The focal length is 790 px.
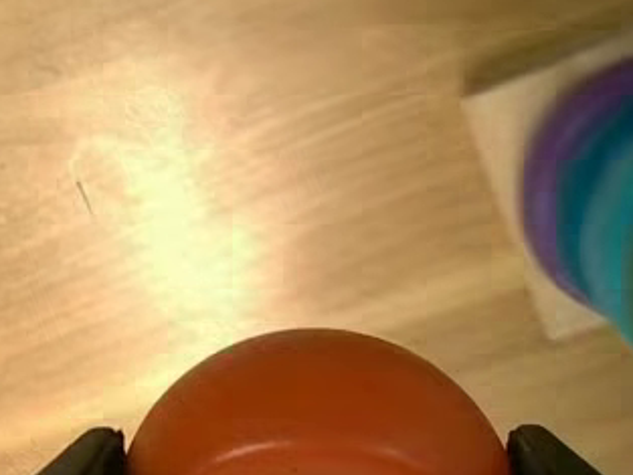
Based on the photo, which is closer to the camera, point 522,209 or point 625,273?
point 625,273

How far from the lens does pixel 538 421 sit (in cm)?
28.5

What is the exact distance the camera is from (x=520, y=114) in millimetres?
224

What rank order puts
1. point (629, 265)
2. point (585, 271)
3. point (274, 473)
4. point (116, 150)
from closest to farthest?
point (274, 473)
point (629, 265)
point (585, 271)
point (116, 150)

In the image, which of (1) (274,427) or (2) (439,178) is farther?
(2) (439,178)

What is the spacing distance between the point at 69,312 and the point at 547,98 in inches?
6.76

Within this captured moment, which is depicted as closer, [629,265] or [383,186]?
[629,265]

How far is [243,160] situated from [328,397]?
0.588ft

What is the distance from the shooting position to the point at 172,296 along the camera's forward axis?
27.0 centimetres

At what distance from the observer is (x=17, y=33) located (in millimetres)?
237

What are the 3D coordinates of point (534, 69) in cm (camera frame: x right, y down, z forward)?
(6.1, -4.7, 22.0)

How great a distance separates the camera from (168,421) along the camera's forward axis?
3.24 inches

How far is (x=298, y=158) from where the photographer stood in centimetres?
25.0

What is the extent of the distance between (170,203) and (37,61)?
61mm

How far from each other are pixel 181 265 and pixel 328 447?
0.644ft

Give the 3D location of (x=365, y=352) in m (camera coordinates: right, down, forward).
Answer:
(0.005, 0.012, 0.083)

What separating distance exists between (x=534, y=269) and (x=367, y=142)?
0.068 metres

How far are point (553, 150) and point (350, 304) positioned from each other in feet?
0.292

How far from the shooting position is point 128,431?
0.291 metres

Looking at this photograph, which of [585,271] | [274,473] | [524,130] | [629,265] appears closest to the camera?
[274,473]

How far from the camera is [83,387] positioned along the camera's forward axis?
0.286 m

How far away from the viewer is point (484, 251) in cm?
26.0

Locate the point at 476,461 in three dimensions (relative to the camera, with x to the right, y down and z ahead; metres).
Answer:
(0.016, 0.022, 0.079)
